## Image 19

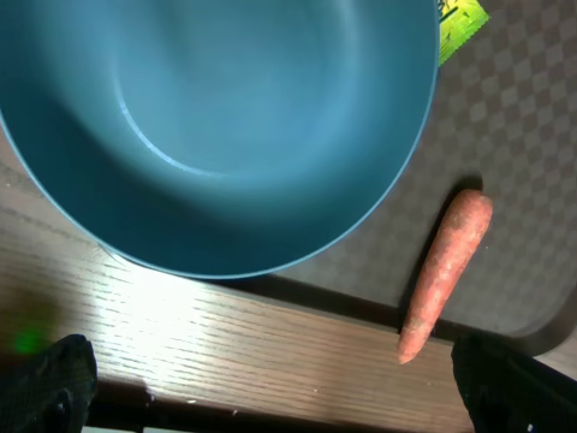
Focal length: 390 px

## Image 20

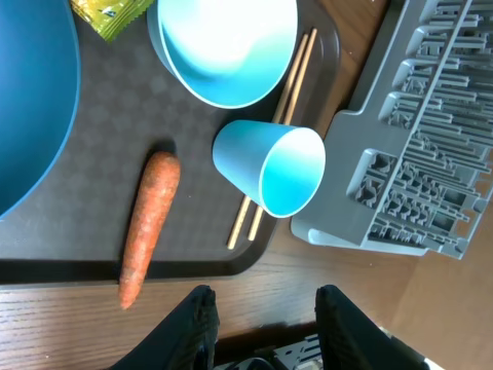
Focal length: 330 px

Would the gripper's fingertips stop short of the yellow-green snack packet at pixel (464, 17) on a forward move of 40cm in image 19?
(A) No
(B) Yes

A

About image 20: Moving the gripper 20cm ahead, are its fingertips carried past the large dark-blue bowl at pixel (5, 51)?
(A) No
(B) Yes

B

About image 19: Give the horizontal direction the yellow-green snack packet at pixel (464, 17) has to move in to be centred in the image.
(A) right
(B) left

B

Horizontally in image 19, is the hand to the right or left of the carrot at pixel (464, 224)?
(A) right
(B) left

B

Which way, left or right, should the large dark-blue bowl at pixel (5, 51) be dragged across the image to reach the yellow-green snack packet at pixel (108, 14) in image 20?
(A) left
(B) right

B

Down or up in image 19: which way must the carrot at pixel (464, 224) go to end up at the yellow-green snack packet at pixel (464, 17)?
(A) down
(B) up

B

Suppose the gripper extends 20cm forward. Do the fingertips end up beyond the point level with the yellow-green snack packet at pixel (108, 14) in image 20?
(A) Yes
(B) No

A

